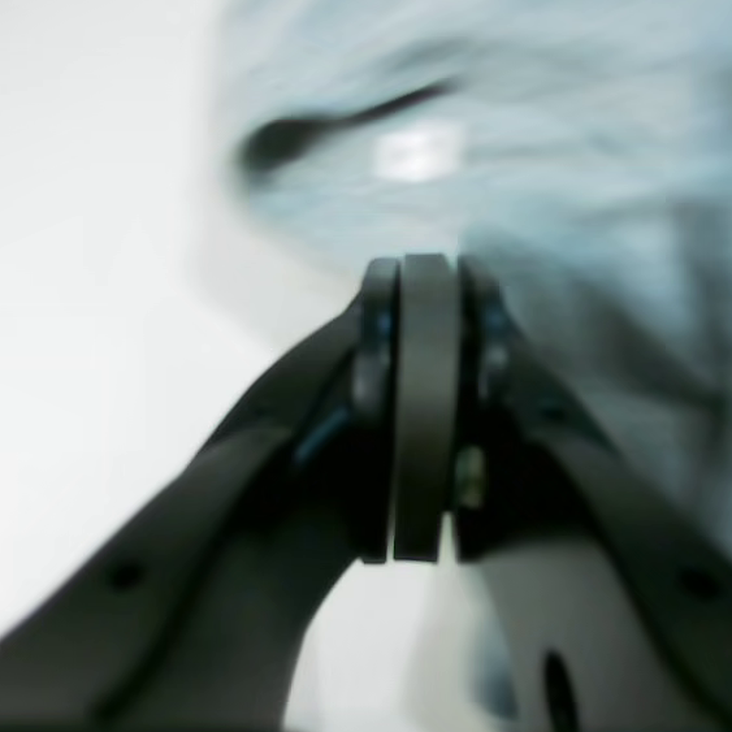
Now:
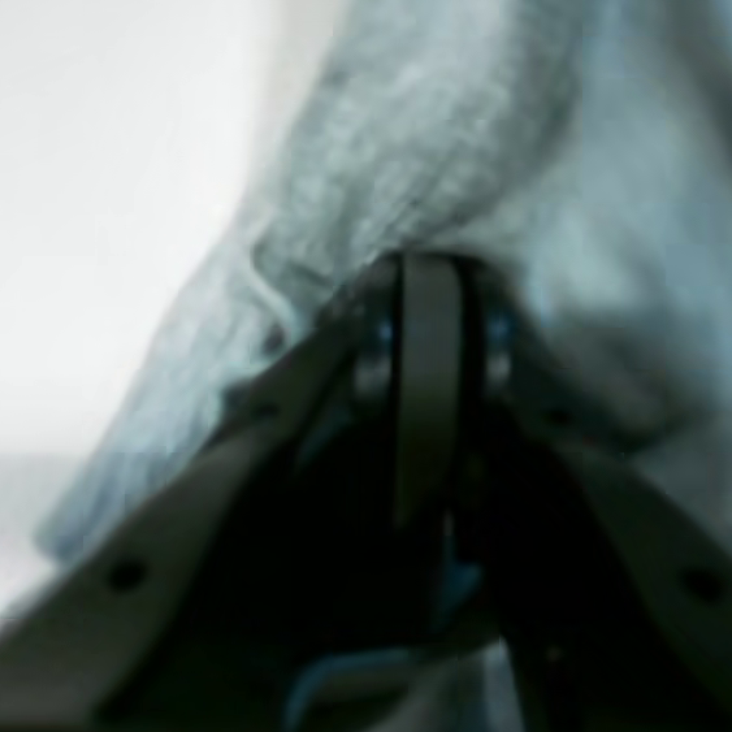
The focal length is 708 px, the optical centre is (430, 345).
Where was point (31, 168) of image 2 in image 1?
[109, 26]
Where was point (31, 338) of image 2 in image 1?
[103, 124]
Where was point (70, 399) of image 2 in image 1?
[124, 162]
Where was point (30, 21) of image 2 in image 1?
out of view
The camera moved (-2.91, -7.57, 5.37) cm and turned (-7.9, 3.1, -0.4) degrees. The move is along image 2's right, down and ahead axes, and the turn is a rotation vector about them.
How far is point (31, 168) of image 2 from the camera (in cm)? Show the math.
Same point in image 1: (109, 26)
Lens distortion: small
Corrected for the turn = (109, 26) rotated by (7.9, -3.1, 0.4) degrees = (37, -114)
Parallax in y = -114 − 168 = -282 px
Pixels from centre = -114 − 345 = -459 px
Depth = (focal length × move down − pixels from centre × move ahead) / parallax = (708 × (-7.57) − (-459) × 5.37) / (-282) = (-5359.56 − (-2464.83)) / (-282) = -2894.73 / (-282) = 10.3 cm
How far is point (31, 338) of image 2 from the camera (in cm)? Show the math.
Same point in image 1: (103, 124)
Lens distortion: small
Corrected for the turn = (103, 124) rotated by (7.9, -3.1, 0.4) degrees = (37, 0)
Parallax in y = 0 − 338 = -338 px
Pixels from centre = 0 − 345 = -345 px
Depth = (focal length × move down − pixels from centre × move ahead) / parallax = (708 × (-7.57) − (-345) × 5.37) / (-338) = (-5359.56 − (-1852.65)) / (-338) = -3506.91 / (-338) = 10.4 cm
